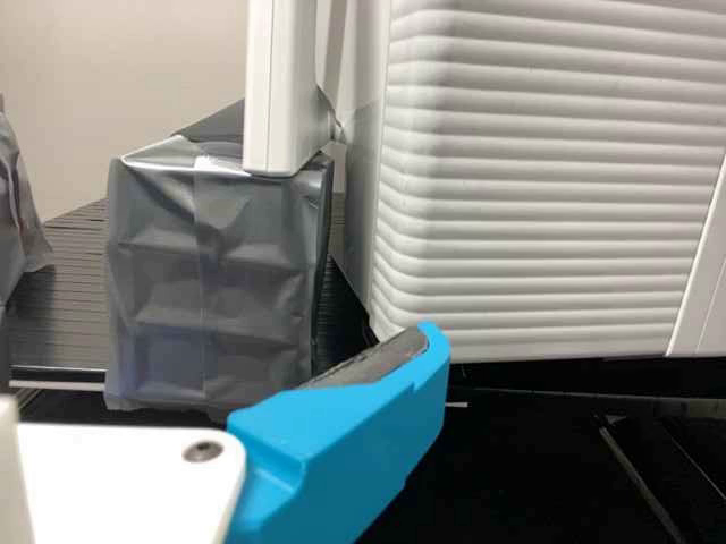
I'd like the distance from the camera to the spot at pixel (x=271, y=345).
=> about 222 mm
Who's closer to the camera, the spot at pixel (x=66, y=178) or the spot at pixel (x=659, y=142)?
=> the spot at pixel (x=659, y=142)
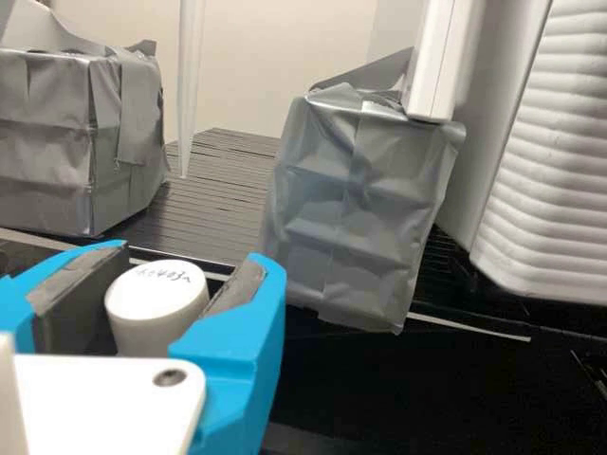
I'd like the distance from the camera to the spot at pixel (x=581, y=285).
=> about 196 mm
Who's closer to the camera, the spot at pixel (x=586, y=237) or the spot at pixel (x=262, y=46)?
=> the spot at pixel (x=586, y=237)
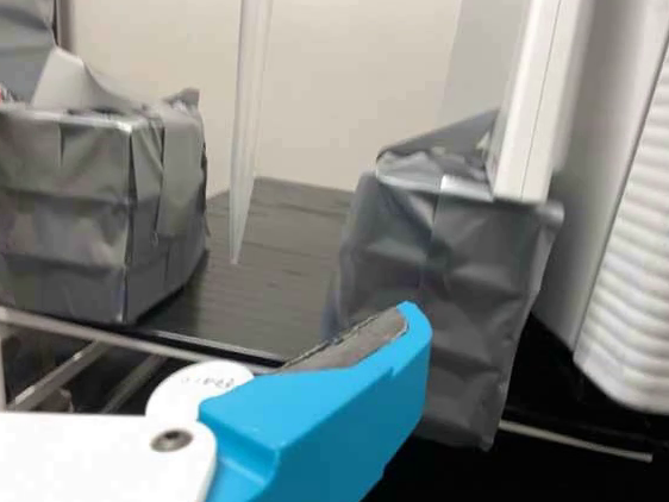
I'd like the distance from the camera to the spot at pixel (x=89, y=384).
=> about 490 mm
Who's closer to the camera, the spot at pixel (x=644, y=45) or the spot at pixel (x=300, y=168)?
=> the spot at pixel (x=644, y=45)
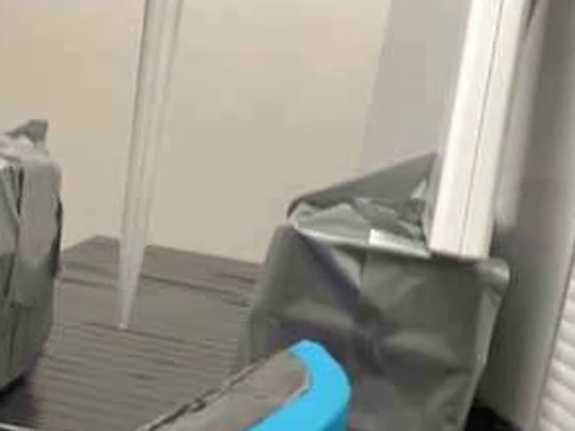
I'd like the distance from the camera to the spot at pixel (x=48, y=26).
=> about 979 mm
Who's closer to the camera, the spot at pixel (x=562, y=14) or the spot at pixel (x=28, y=106)?
=> the spot at pixel (x=562, y=14)
